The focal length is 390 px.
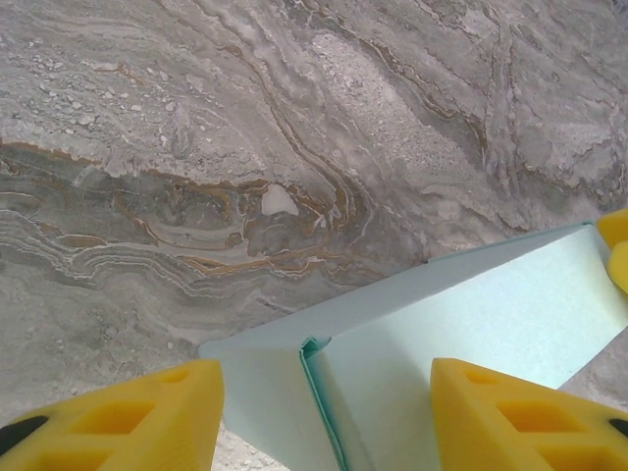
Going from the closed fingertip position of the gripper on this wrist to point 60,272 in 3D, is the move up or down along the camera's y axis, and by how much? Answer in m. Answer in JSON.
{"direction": "up", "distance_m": 0.020}

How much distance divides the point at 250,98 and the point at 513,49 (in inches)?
12.04

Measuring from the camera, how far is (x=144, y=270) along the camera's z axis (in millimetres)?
169

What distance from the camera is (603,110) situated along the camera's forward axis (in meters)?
0.454

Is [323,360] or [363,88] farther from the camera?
[363,88]

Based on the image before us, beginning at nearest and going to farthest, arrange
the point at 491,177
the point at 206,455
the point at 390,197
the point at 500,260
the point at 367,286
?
the point at 206,455 < the point at 500,260 < the point at 367,286 < the point at 390,197 < the point at 491,177

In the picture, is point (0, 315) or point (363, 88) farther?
point (363, 88)

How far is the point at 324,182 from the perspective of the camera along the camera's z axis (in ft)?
0.748

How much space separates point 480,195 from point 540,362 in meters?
0.202

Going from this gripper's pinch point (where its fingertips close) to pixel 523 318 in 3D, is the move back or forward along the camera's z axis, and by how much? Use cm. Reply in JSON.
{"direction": "forward", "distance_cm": 2.9}

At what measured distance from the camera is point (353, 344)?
3.57 inches

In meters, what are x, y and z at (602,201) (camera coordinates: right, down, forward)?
(0.298, -0.036, 0.399)

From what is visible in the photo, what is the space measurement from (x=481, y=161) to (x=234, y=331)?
9.38 inches

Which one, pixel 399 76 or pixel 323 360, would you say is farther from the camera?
pixel 399 76

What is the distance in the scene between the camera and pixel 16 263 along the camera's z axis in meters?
0.147

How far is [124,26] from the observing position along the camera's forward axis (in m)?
0.190

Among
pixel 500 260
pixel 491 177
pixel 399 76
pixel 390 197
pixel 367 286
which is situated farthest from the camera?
pixel 491 177

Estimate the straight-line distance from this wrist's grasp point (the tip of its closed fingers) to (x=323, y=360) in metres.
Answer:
0.009

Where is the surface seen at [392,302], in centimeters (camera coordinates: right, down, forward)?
(2.2, 2.0, 11.4)

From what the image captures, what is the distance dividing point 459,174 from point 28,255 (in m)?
0.269

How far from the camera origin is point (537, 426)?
0.232 feet

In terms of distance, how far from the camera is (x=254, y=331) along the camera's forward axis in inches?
6.66

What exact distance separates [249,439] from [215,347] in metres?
0.037

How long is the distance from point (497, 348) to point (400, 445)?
0.143 feet

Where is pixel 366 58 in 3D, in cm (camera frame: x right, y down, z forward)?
(3.4, -12.6, 27.2)

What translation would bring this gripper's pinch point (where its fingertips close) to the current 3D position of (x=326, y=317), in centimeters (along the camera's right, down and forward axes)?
(0.1, -0.7, 3.8)

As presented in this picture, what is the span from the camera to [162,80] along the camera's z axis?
0.193 meters
